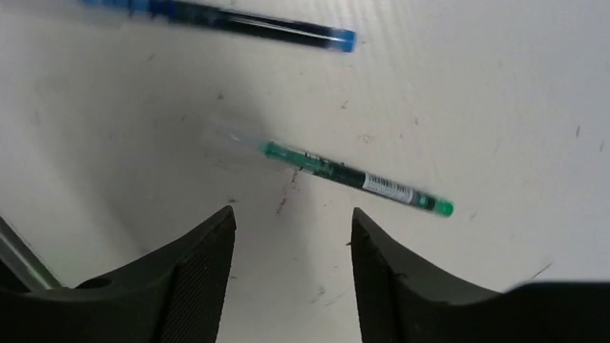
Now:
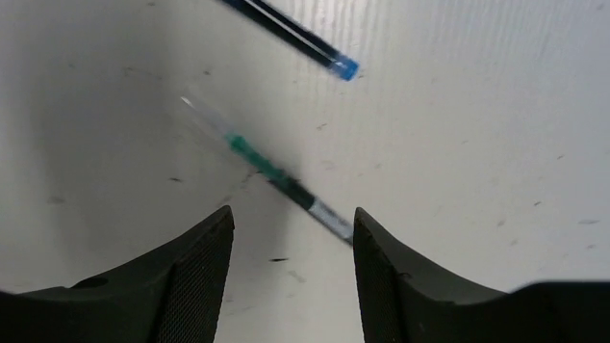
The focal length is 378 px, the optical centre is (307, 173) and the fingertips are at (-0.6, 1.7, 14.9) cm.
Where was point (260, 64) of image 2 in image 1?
[262, 69]
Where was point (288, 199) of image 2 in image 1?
[340, 184]
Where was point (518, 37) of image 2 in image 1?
out of view
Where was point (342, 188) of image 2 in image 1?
[387, 155]
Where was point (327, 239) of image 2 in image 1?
[394, 208]
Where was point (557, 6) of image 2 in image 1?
out of view
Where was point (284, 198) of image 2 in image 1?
[338, 185]
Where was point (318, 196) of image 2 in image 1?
[368, 171]
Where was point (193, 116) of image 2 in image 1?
[223, 139]
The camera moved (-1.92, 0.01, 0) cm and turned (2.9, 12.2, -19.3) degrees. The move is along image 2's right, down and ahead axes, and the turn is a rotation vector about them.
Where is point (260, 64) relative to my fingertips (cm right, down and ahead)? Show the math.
In image 1: (262, 69)
Lens distortion: small
Corrected for the turn = (262, 69) rotated by (-2.9, -12.2, 19.3) degrees = (215, 63)
Shift in x = 215 - 260 = -45 px
Pixels from centre = 215 - 307 = -92 px
Depth = (focal length * move right - pixels from centre * move ahead) / shift = (378 * (-1.92) - (-92) * 0) / (-45) = (-725.76 - 0) / (-45) = -725.76 / (-45) = 16.1 cm
Right of the camera = (x - centre x) * depth / focal length = (260 - 307) * 16.1 / 378 = -2.0 cm
Down from the camera = (y - centre y) * depth / focal length = (64 - 173) * 16.1 / 378 = -4.6 cm
From the fingertips = (right, down, depth) - fingertips = (-2.0, -4.6, 16.1) - (-0.6, 1.7, 14.9) = (-1.4, -6.3, 1.2) cm
Would closing now pinch that exact spot? no
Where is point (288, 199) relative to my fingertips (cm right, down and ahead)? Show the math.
In image 1: (340, 184)
Lens distortion: small
Corrected for the turn = (340, 184) rotated by (-2.9, -12.2, 19.3) degrees = (252, 200)
Shift in x = 252 - 288 = -36 px
Pixels from centre = 252 - 307 = -55 px
Depth = (focal length * move right - pixels from centre * move ahead) / shift = (378 * (-1.92) - (-55) * 0) / (-36) = (-725.76 - 0) / (-36) = -725.76 / (-36) = 20.2 cm
Right of the camera = (x - centre x) * depth / focal length = (288 - 307) * 20.2 / 378 = -1.0 cm
Down from the camera = (y - centre y) * depth / focal length = (199 - 173) * 20.2 / 378 = 1.4 cm
From the fingertips = (right, down, depth) - fingertips = (-1.0, 1.4, 20.2) - (-0.6, 1.7, 14.9) = (-0.4, -0.3, 5.3) cm
Would closing now pinch that exact spot? no
